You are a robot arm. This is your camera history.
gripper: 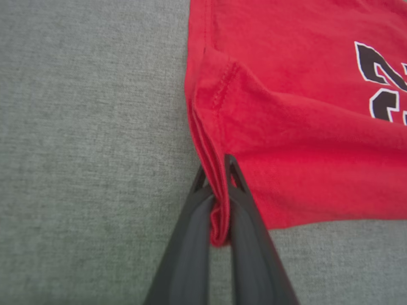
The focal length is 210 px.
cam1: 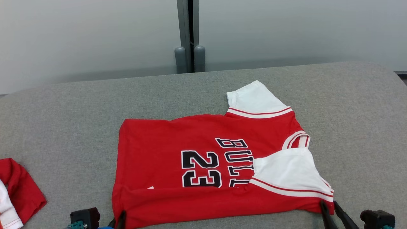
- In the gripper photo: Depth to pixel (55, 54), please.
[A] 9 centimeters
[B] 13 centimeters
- B
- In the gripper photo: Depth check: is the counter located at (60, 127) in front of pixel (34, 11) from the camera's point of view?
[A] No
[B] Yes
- B
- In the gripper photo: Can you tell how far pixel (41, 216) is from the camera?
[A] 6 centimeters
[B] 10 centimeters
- B
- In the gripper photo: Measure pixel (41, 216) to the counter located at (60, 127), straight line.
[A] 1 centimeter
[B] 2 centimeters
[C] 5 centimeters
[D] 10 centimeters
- C
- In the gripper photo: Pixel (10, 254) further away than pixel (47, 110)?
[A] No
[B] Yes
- A
